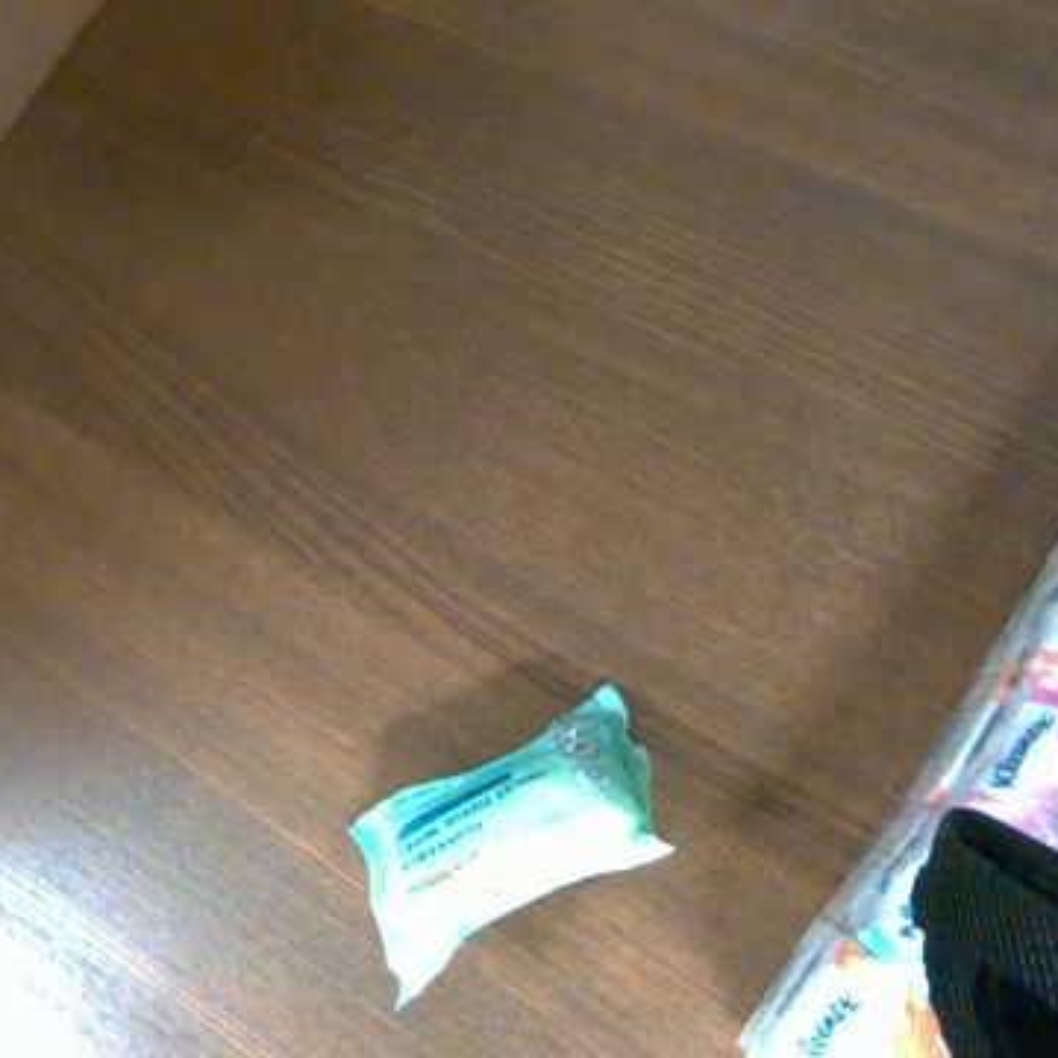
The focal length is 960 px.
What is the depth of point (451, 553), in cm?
42.0
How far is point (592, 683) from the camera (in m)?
0.393
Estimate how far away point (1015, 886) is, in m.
0.075
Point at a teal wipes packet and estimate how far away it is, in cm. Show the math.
Location: (480, 839)
Opposite edges: (373, 913), (650, 771)
Apparent size = √((650 − 373)² + (913 − 771)²) = 311 px
Real size ≈ 11.4 cm
Depth = focal length × real size / apparent size = 960 × 11.4 / 311 = 35.2 cm
